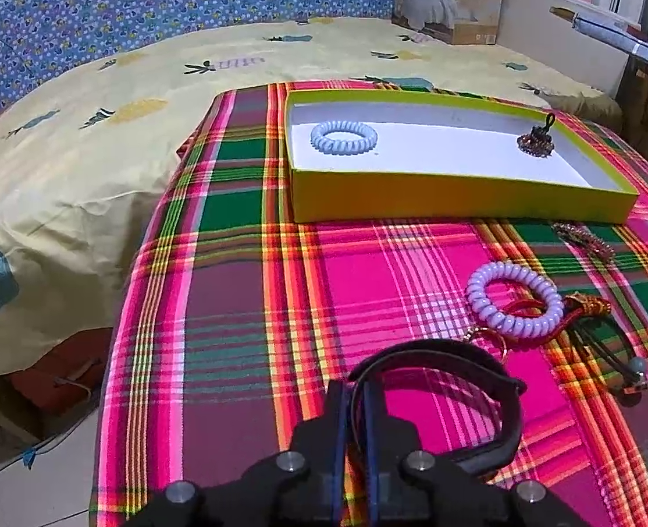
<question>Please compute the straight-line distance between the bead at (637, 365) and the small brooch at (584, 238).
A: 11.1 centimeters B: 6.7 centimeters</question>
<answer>A</answer>
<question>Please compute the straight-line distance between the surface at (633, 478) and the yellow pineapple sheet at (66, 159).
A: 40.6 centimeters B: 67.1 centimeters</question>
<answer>B</answer>
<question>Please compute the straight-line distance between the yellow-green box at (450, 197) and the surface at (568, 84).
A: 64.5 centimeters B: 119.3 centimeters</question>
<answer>B</answer>
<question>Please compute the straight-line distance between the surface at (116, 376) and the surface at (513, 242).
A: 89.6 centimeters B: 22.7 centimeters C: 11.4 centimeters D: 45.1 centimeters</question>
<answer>B</answer>
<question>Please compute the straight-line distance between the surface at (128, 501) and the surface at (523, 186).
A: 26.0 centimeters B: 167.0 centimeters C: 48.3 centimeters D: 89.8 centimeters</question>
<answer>A</answer>
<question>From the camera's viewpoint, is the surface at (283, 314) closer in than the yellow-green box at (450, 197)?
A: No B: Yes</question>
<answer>B</answer>
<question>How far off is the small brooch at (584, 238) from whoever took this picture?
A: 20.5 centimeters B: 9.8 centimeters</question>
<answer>A</answer>
